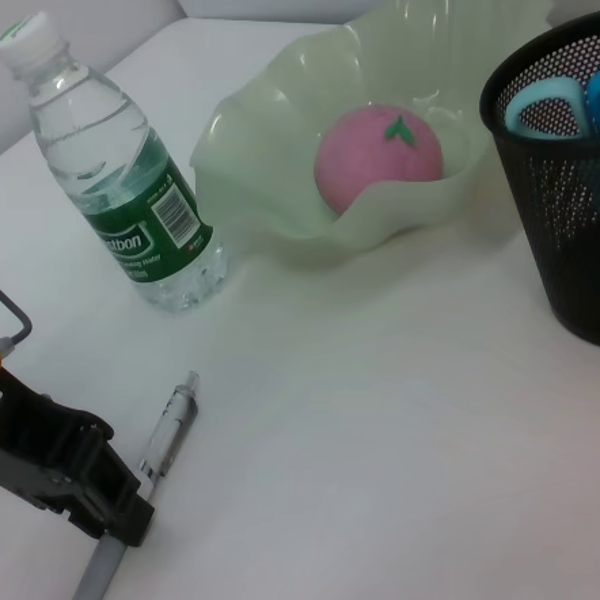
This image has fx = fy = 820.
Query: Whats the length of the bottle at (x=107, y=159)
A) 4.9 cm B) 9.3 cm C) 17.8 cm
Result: C)
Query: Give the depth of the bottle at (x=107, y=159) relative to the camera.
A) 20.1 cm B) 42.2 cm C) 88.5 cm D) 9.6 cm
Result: B)
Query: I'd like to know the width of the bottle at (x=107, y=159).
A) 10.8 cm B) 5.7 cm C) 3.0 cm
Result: B)
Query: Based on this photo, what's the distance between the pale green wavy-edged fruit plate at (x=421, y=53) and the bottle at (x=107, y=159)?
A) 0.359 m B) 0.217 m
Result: B)
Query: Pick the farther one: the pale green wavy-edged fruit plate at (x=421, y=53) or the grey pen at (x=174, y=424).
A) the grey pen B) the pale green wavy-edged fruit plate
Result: B)
